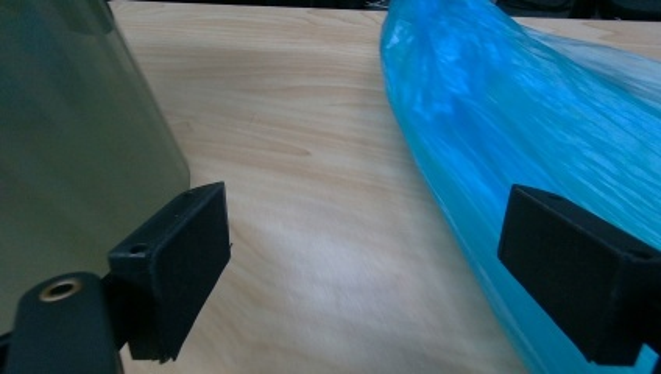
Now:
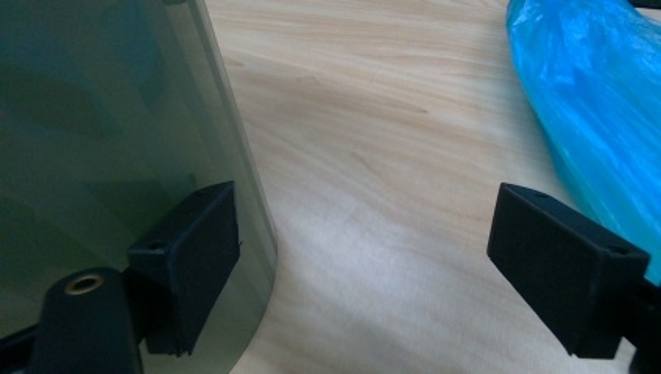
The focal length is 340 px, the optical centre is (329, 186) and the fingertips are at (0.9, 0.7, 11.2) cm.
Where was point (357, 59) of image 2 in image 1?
[238, 96]
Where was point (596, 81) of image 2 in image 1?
[472, 110]
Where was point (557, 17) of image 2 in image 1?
[428, 38]
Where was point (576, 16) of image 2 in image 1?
[446, 35]
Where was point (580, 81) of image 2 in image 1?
[458, 110]
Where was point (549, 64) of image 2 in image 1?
[425, 93]
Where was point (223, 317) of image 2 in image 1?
out of view
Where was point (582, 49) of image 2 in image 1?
[457, 72]
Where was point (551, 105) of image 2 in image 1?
[426, 142]
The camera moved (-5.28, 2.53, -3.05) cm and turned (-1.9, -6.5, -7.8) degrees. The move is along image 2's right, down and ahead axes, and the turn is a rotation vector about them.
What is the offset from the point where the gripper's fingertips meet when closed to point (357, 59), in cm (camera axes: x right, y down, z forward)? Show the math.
Same point in image 1: (238, 96)
Lens distortion: small
Corrected for the turn = (238, 96) rotated by (1.9, 6.5, 7.8) degrees = (291, 77)
Parallax in x = 291 − 357 = -66 px
Pixels from centre = 291 − 329 = -38 px
Depth = (focal length × move right − pixels from centre × move ahead) / parallax = (340 × (-5.28) − (-38) × (-3.05)) / (-66) = (-1795.2 − 115.9) / (-66) = -1911.1 / (-66) = 29.0 cm
Right of the camera = (x − centre x) × depth / focal length = (357 − 329) × 29.0 / 340 = 2.4 cm
Down from the camera = (y − centre y) × depth / focal length = (59 − 186) × 29.0 / 340 = -10.8 cm
Offset = (right, down, depth) − fingertips = (2.4, -10.8, 29.0) − (0.9, 0.7, 11.2) = (1.5, -11.5, 17.8) cm
Between the fingers? no
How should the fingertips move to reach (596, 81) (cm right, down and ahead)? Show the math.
Same point in image 1: (472, 110)
Lens distortion: small
Corrected for the turn = (472, 110) rotated by (1.9, 6.5, 7.8) degrees = (532, 117)
Parallax in x = 532 − 596 = -64 px
Pixels from centre = 532 − 329 = 203 px
Depth = (focal length × move right − pixels from centre × move ahead) / parallax = (340 × (-5.28) − 203 × (-3.05)) / (-64) = (-1795.2 − (-619.15)) / (-64) = -1176.05 / (-64) = 18.4 cm
Right of the camera ≈ 14.6 cm
Down from the camera ≈ -5.7 cm
Offset = (right, down, depth) − fingertips = (14.6, -5.7, 18.4) − (0.9, 0.7, 11.2) = (13.7, -6.4, 7.2) cm
Between the fingers? no
